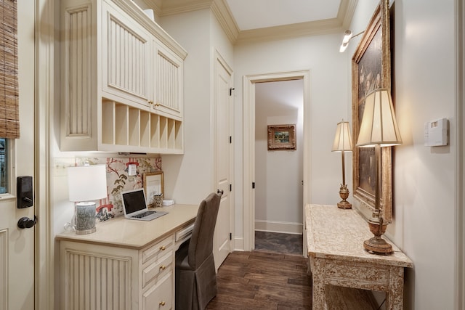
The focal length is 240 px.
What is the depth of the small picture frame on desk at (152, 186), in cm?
243.4
